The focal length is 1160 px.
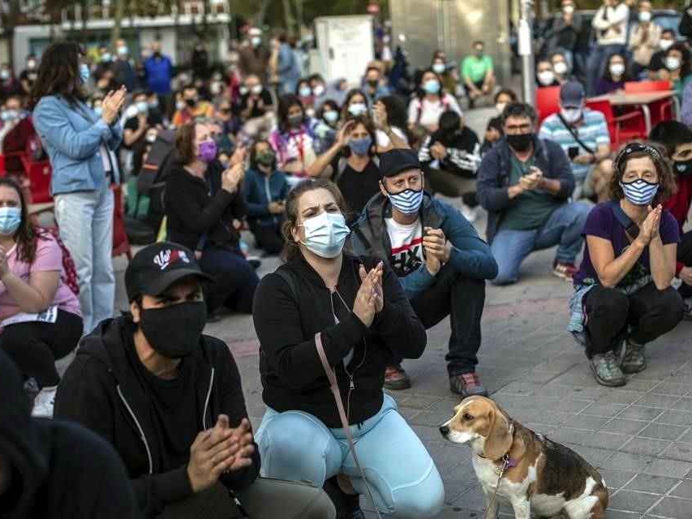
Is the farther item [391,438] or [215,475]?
[391,438]

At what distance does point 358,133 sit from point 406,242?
124 inches

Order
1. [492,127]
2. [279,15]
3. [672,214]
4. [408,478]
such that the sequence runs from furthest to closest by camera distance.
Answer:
[279,15]
[492,127]
[672,214]
[408,478]

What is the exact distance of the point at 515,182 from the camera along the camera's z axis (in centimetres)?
869

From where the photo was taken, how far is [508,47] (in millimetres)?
24440

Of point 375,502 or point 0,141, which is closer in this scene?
point 375,502

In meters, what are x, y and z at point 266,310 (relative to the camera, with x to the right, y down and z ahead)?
(-0.31, 0.20, 4.54)

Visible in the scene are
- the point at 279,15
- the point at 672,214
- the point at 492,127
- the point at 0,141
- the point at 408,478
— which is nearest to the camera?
the point at 408,478

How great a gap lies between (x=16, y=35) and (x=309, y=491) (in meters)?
53.3

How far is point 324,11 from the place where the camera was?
66.7 metres

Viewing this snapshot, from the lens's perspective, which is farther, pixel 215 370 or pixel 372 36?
pixel 372 36

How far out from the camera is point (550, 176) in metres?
8.73

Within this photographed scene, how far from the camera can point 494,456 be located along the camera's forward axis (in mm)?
4276

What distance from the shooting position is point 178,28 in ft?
178

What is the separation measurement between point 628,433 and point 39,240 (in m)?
3.41

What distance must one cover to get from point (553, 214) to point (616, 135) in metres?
4.71

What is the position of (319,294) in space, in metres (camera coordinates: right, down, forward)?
(-0.11, 0.14, 4.63)

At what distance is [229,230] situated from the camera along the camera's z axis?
28.6ft

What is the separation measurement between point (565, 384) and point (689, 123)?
137 inches

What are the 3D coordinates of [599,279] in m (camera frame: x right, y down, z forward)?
(1.35, 0.11, 6.15)

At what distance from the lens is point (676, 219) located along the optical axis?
690cm

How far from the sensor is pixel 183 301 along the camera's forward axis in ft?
12.0

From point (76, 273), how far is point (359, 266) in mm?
3247
